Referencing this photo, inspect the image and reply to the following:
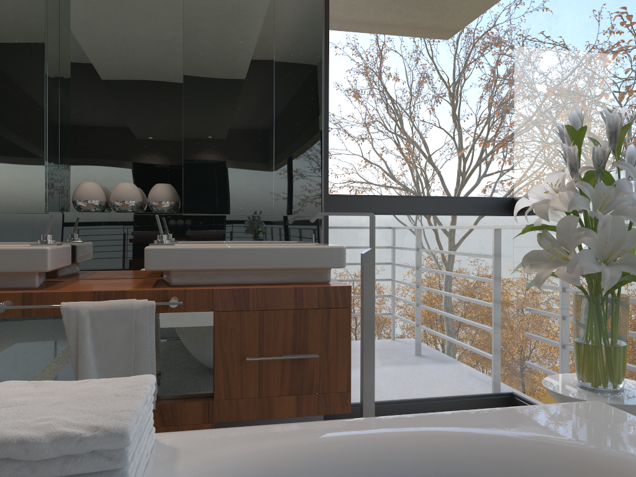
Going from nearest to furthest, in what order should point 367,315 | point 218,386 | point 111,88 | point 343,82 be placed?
point 218,386 → point 367,315 → point 111,88 → point 343,82

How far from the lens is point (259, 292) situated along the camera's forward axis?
200 centimetres

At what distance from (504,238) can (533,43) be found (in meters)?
1.83

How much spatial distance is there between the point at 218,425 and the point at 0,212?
1277 mm

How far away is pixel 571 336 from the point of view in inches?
2014

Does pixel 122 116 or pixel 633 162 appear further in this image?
pixel 122 116

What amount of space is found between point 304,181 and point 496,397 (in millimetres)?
1441

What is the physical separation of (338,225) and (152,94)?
2.70 meters

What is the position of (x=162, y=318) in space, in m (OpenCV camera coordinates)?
(-0.56, 0.31, 1.97)

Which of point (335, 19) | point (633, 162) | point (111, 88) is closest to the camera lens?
point (633, 162)

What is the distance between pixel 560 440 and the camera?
1084 mm

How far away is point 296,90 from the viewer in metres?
2.49

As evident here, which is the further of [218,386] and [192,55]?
[192,55]

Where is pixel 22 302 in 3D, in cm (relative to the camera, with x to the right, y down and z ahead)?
(-98, 23, 183)

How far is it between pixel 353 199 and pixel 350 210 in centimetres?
6

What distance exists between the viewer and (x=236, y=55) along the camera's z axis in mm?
2417

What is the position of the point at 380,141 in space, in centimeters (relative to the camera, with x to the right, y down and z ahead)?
(58, -85, 516)

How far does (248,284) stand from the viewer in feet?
6.89

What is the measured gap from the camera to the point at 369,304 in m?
2.28

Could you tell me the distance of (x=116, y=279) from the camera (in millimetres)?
2287

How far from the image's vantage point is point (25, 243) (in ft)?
7.39

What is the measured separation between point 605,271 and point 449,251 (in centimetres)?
659

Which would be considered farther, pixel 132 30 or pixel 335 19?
pixel 335 19
